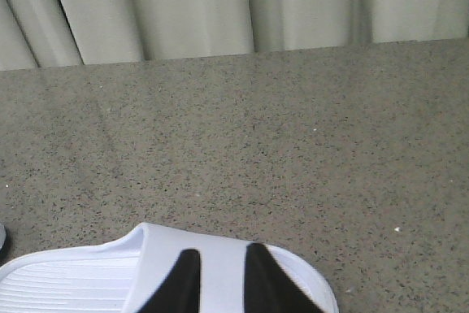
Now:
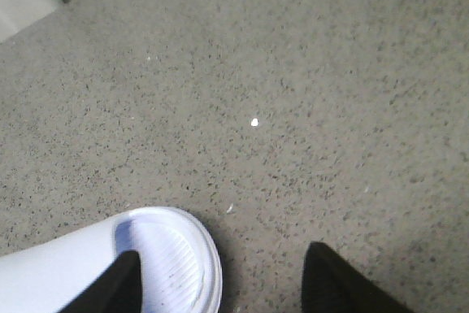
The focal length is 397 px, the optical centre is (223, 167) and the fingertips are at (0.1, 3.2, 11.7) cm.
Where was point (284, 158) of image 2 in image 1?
[416, 274]
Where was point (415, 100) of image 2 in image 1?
out of view
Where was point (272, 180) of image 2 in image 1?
[399, 286]
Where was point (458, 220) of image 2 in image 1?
out of view
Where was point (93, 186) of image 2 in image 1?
[232, 208]
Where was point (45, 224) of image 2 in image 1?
[181, 216]
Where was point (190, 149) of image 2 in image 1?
[329, 222]
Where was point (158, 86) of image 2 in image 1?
[317, 156]
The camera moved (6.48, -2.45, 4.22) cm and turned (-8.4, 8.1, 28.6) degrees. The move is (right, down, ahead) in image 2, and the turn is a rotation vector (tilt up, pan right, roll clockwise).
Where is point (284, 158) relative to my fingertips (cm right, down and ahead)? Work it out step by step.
In image 1: (416, 274)
Lens distortion: small
Without the rotation = (416, 274) rotated by (8.4, -8.1, -28.6) degrees = (362, 127)
Parallax in x = 362 - 284 = 78 px
Pixels from centre = 362 - 223 = 139 px
Depth = (focal length · move right - pixels from centre · move ahead) / parallax = (397 · 6.48 - 139 · 4.22) / 78 = (2572.56 - 586.58) / 78 = 1985.98 / 78 = 25.5 cm
Right of the camera = (x - centre x) · depth / focal length = (284 - 223) · 25.5 / 397 = 3.9 cm
Down from the camera = (y - centre y) · depth / focal length = (158 - 167) · 25.5 / 397 = -0.6 cm
From the fingertips = (right, down, depth) - fingertips = (3.9, -0.6, 25.5) - (0.1, 3.2, 11.7) = (3.8, -3.8, 13.8) cm
Is that point where the fingertips would close? no
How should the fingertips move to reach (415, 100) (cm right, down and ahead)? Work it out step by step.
In image 1: out of view, so can't triangulate
Depth by eye ≈ 25.1 cm
Right of the camera = (x - centre x) · depth / focal length = (415 - 223) · 25.1 / 397 = 12.1 cm
Down from the camera = (y - centre y) · depth / focal length = (100 - 167) · 25.1 / 397 = -4.2 cm
From the fingertips = (right, down, depth) - fingertips = (12.1, -4.2, 25.1) - (0.1, 3.2, 11.7) = (12.0, -7.4, 13.4) cm
Is that point where the fingertips would close? no
